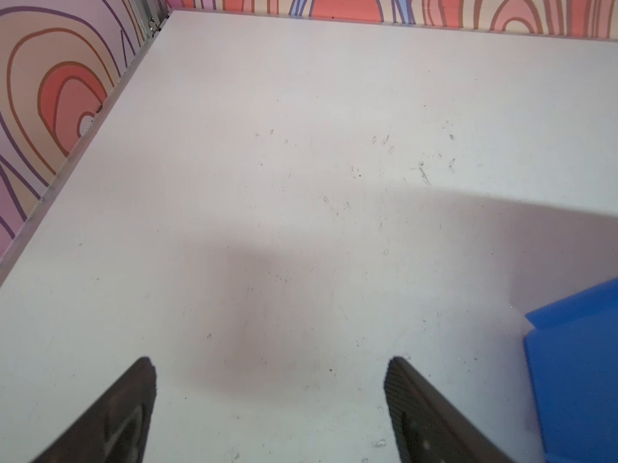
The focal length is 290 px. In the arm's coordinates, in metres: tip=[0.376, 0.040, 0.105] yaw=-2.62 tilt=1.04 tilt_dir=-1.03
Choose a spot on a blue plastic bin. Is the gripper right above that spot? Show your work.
Blue plastic bin: pixel (604, 340)
Where the gripper would land: (273, 394)
Gap right in the picture ≈ 0.143 m
Gap up in the picture ≈ 0.015 m
Picture right, in the arm's axes = (cos(yaw), sin(yaw)) = (cos(-2.62), sin(-2.62)) = (-0.867, -0.498)
Picture up, in the arm's axes = (-sin(yaw), cos(yaw)) = (0.498, -0.867)
Move = gap right · picture right + gap up · picture up = 0.143 · (-0.867, -0.498) + 0.015 · (0.498, -0.867) = (-0.117, -0.084) m
New position = tip + move = (0.376, 0.040) + (-0.117, -0.084) = (0.259, -0.044) m
Distance to move = √((-0.117)² + (-0.084)²) = 0.144 m
Lined up (within 0.02 m)? 0.144 ≥ 0.02, so no
